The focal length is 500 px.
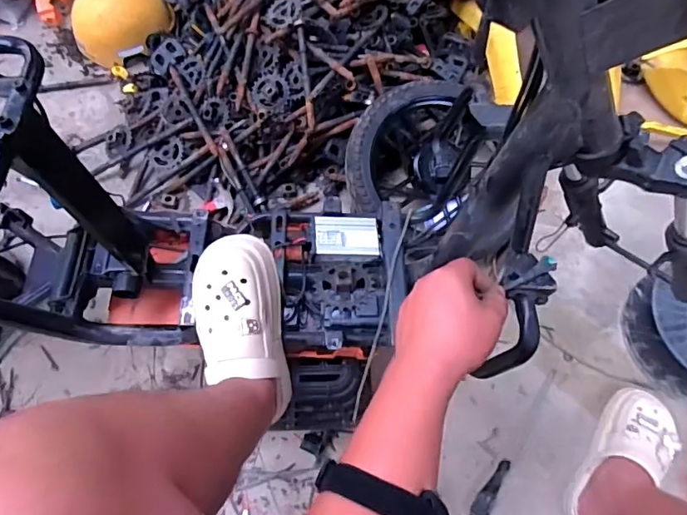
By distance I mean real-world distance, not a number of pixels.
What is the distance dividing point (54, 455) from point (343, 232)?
579 mm

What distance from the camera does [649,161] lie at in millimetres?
473

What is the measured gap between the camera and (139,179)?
3.771 ft

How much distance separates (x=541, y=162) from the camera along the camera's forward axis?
47.2 cm

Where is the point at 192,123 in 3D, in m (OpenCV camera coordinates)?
(-0.358, -0.318, 1.156)

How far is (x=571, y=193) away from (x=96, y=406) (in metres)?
0.62

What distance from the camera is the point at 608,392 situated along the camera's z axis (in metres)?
1.01

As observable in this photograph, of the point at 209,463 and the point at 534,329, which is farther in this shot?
the point at 534,329

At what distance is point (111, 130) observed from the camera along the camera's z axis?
1.23m

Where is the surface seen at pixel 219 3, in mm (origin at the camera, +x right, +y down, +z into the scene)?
(-306, -624, 1189)

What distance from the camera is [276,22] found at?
1.13m

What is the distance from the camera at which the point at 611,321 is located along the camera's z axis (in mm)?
1066

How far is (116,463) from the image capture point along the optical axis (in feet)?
0.93

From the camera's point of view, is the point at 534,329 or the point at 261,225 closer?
the point at 534,329

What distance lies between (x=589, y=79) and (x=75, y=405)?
1.395 ft

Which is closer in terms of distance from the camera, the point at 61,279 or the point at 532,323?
the point at 532,323

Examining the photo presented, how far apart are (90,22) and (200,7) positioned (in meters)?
0.31

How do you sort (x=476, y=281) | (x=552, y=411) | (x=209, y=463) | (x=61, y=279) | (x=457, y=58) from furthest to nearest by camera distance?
(x=457, y=58), (x=552, y=411), (x=61, y=279), (x=476, y=281), (x=209, y=463)

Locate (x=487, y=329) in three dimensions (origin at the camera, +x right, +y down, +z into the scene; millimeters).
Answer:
(116, 57, 422)

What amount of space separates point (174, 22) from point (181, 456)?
4.429ft

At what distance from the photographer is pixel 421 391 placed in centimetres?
38.5

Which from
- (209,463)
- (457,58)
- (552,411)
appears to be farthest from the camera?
(457,58)

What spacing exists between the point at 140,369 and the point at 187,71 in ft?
2.34
